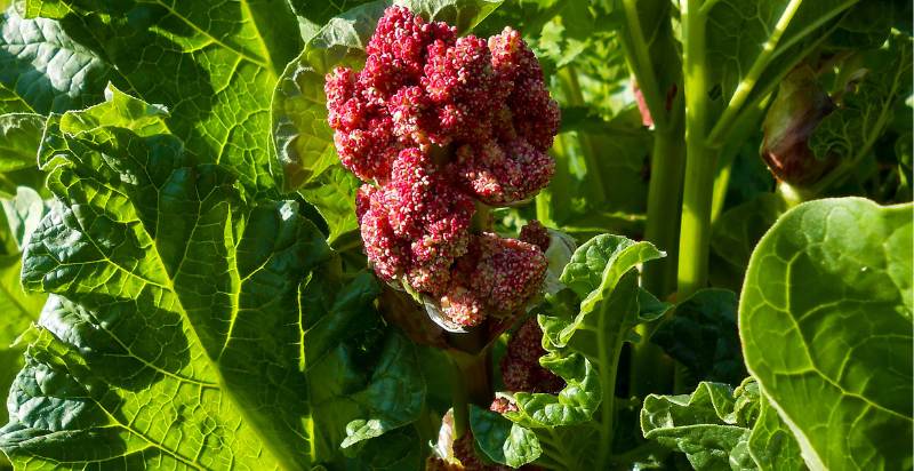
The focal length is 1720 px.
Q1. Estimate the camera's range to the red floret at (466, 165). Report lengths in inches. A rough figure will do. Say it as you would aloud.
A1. thirty-five inches

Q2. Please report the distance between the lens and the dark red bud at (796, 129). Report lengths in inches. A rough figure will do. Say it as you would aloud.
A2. forty-five inches

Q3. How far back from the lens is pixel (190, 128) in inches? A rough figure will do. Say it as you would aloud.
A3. forty-two inches

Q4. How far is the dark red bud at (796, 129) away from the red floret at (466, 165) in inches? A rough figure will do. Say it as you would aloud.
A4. thirteen inches

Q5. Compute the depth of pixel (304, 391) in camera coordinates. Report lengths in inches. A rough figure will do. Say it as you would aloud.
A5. thirty-nine inches

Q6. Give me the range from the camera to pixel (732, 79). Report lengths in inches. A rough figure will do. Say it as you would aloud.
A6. forty-three inches

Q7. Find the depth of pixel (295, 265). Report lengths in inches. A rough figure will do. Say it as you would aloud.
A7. thirty-eight inches

